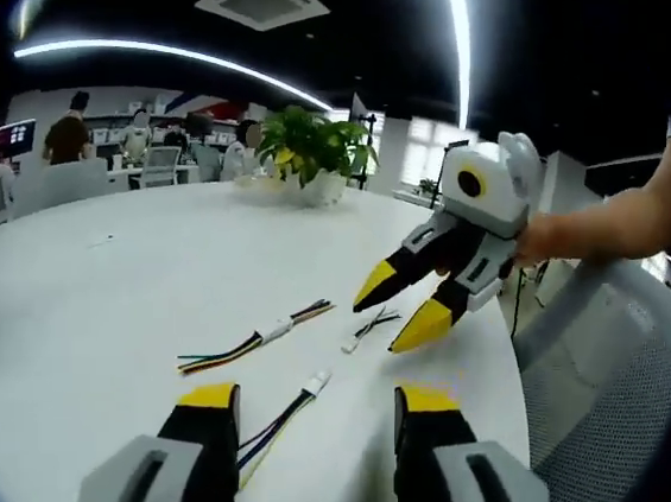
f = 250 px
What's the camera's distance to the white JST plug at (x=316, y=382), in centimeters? 14.9
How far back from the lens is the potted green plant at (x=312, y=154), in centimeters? 67.4
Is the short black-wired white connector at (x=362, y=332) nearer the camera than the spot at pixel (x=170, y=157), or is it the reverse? short black-wired white connector at (x=362, y=332)
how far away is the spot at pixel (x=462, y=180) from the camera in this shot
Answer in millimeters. 180
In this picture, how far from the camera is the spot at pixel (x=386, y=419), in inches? 5.1
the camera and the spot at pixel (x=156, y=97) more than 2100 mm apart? Yes
